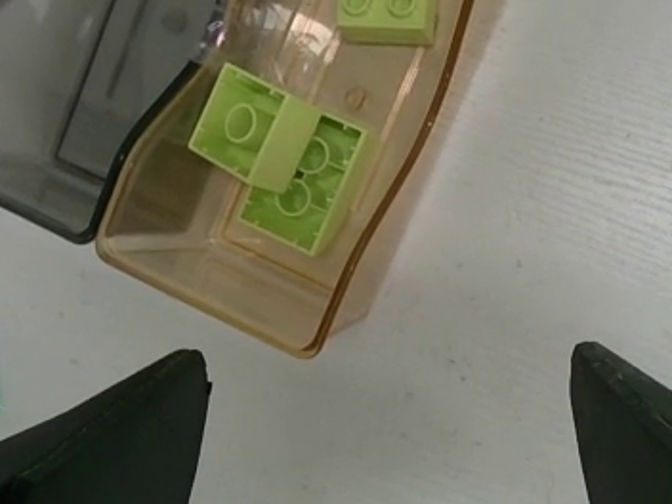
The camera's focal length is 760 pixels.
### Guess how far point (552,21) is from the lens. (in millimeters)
262 millimeters, roughly.

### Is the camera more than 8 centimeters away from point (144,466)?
yes

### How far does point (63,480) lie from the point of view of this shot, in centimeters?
Somewhere near 9.3 centimeters.

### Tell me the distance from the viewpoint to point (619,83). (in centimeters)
Roughly 25.5 centimeters from the viewpoint.

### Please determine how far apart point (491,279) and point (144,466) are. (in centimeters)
The distance is about 17.5 centimeters.

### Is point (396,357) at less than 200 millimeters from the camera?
no

